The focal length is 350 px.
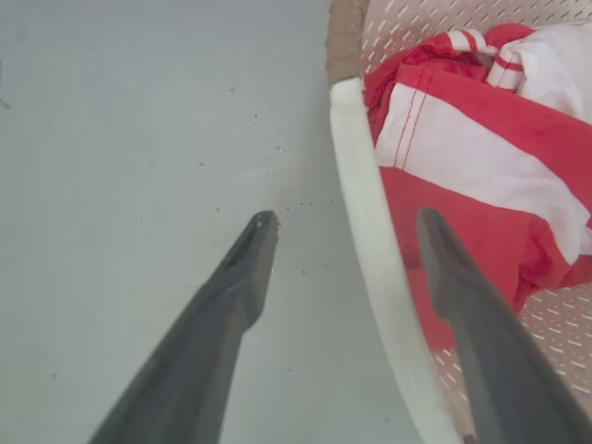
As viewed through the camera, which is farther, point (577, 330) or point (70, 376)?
point (70, 376)

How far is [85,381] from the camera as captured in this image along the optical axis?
0.904 ft

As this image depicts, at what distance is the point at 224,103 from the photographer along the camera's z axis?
252 millimetres

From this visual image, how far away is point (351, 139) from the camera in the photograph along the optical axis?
0.122 metres

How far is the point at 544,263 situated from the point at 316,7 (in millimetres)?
232

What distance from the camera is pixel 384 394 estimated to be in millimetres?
267

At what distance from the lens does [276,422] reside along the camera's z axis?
27.2 cm

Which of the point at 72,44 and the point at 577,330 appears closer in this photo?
the point at 577,330

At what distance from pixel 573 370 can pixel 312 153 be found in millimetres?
206

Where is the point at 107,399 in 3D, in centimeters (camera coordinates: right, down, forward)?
(-13.0, 12.4, 27.5)

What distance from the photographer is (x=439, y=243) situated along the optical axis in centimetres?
8.2

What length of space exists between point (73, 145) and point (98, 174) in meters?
0.026

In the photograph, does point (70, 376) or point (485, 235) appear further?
point (70, 376)

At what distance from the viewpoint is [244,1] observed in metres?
0.244

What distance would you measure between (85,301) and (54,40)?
0.180m

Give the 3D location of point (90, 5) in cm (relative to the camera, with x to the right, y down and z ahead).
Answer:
(-14.0, -14.8, 25.1)

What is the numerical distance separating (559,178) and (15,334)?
372 mm

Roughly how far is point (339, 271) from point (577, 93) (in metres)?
0.189

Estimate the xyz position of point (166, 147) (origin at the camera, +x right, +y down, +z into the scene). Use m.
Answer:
(-0.088, -0.052, 0.258)

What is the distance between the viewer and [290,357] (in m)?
0.266

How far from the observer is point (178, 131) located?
25.6cm
